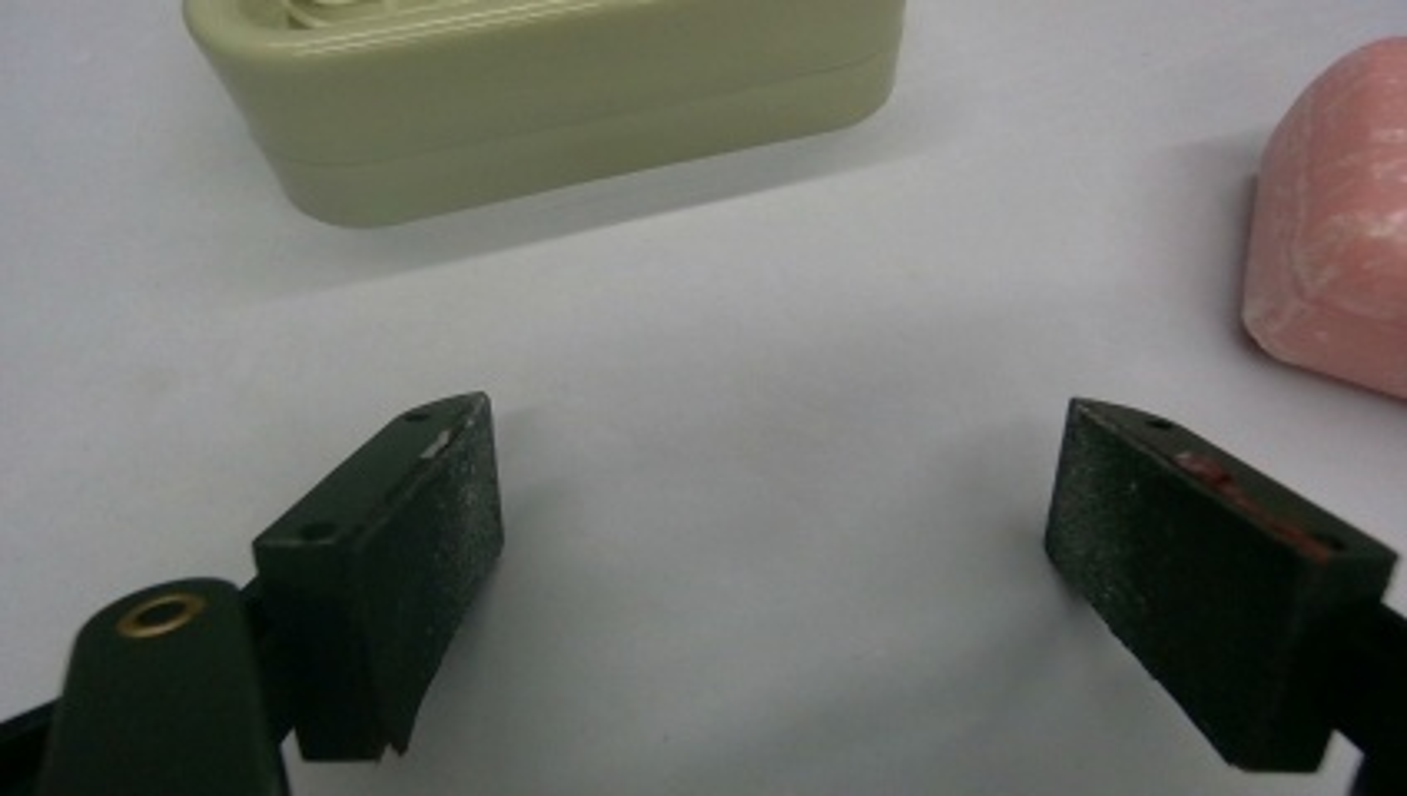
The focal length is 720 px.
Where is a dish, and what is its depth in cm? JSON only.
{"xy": [549, 101], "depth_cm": 11.8}
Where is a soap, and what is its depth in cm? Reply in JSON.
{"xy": [1335, 250], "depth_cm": 9.7}
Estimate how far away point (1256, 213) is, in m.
0.121
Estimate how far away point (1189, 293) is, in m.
0.122
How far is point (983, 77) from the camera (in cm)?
14.8
